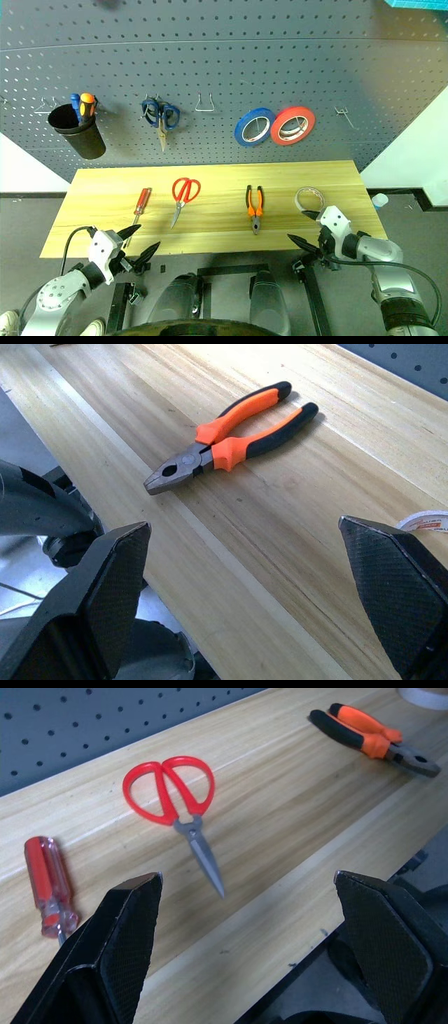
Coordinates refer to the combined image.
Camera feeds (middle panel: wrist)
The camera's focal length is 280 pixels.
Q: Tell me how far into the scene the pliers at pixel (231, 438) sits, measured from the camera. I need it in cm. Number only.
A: 21.1
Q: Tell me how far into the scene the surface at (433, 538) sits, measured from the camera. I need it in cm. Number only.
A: 18.4
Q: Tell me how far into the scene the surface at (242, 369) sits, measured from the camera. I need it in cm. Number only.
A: 28.1
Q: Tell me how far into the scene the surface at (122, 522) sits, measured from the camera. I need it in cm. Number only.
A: 19.4
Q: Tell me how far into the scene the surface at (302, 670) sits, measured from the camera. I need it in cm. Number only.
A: 14.7
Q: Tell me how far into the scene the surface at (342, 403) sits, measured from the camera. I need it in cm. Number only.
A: 25.0
